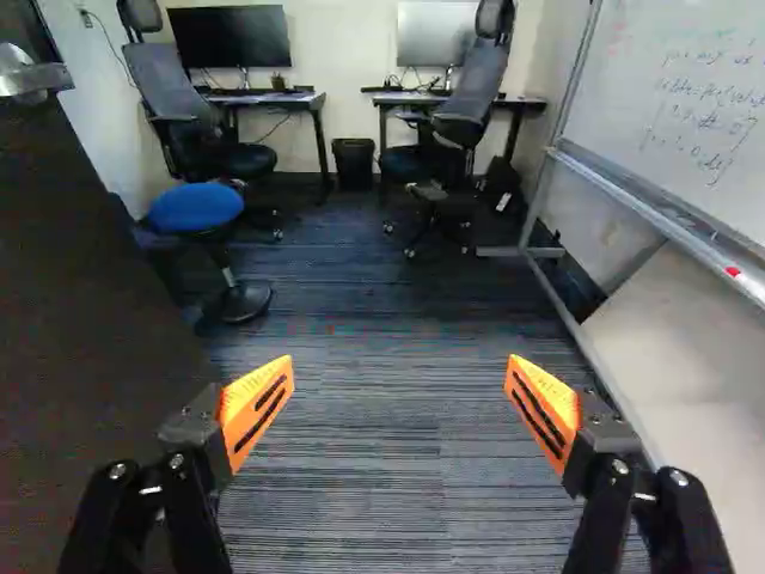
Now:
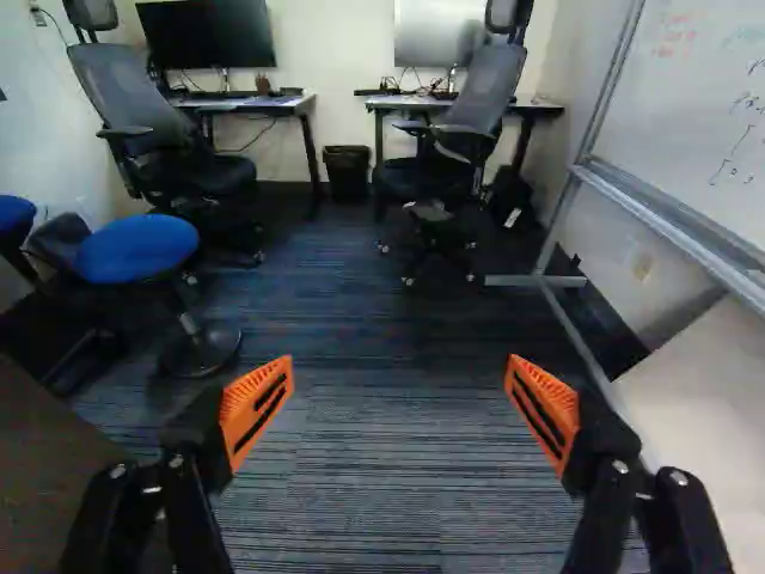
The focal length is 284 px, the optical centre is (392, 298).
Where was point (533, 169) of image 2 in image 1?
[522, 159]
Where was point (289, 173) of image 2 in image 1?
[301, 165]
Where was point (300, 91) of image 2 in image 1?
[312, 89]
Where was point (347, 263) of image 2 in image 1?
[356, 240]
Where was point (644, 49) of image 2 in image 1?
[598, 50]
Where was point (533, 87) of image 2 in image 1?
[521, 85]
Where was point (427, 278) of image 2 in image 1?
[427, 250]
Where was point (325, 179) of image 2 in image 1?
[333, 170]
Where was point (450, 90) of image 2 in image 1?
[446, 87]
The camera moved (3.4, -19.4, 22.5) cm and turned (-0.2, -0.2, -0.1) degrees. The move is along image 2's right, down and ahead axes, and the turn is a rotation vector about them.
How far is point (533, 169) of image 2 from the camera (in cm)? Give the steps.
In image 1: (522, 159)
Lens distortion: small
Without the rotation = (522, 159) rotated by (0.2, 0.2, 0.1) degrees = (524, 158)
Parallax in y = 158 - 169 = -11 px
Pixels from centre = 158 - 298 = -140 px
Depth = (focal length * move down - pixels from centre * move ahead) / parallax = (284 * (-19.4) - (-140) * 22.5) / (-11) = (-5509.6 - (-3150)) / (-11) = -2359.6 / (-11) = 214.5 cm
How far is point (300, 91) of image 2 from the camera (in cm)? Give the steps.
In image 1: (312, 89)
Lens distortion: small
Without the rotation = (312, 89) rotated by (0.2, 0.2, 0.1) degrees = (313, 88)
Parallax in x = 313 - 300 = 13 px
Pixels from centre = 313 - 392 = -79 px
Depth = (focal length * move right - pixels from centre * move ahead) / parallax = (284 * 3.4 - (-79) * 22.5) / 13 = (965.6 - (-1777.5)) / 13 = 2743.1 / 13 = 211.0 cm
